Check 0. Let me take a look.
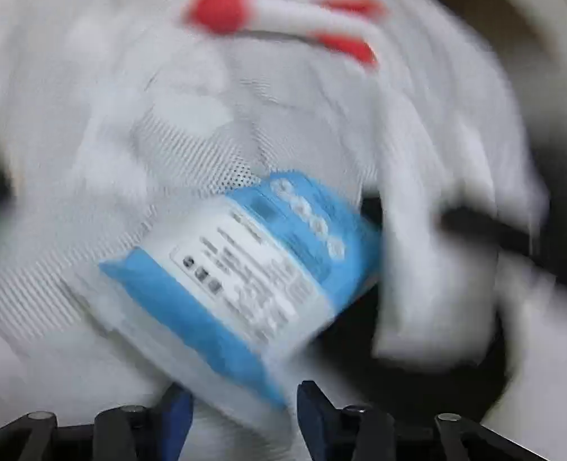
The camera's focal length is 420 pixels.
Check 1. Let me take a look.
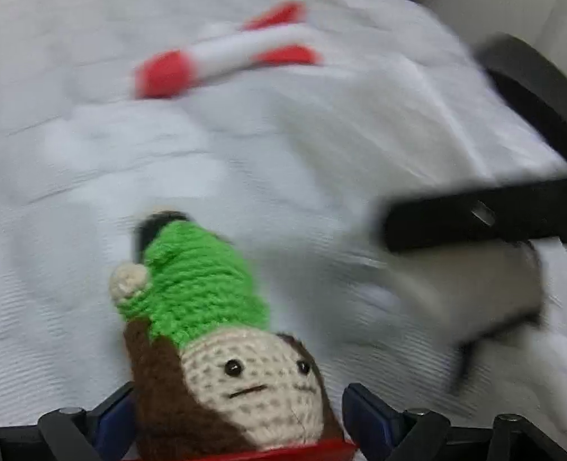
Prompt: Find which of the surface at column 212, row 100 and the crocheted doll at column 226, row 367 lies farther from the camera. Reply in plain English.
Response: Farther: the surface at column 212, row 100

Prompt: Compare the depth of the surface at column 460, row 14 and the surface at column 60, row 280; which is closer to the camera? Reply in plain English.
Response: The closer one is the surface at column 60, row 280.

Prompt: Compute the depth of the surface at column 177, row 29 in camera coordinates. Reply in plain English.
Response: I'd estimate 15.5 inches.

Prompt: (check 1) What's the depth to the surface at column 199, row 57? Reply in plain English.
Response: It's 11.9 inches away.

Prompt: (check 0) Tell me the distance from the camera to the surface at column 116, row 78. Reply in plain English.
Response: It's 8.9 inches away.

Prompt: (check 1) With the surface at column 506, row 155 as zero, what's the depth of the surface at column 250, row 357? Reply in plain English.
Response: Just about -10.8 inches.

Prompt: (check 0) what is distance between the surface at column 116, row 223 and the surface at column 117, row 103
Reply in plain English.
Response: My estimate is 3.0 inches.

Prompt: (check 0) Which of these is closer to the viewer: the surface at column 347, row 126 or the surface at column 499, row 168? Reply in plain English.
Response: It's the surface at column 347, row 126.

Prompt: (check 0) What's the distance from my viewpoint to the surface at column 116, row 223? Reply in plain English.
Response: About 7.4 inches from the camera.

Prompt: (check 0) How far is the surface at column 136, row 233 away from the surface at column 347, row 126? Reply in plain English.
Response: Just about 7.5 inches.

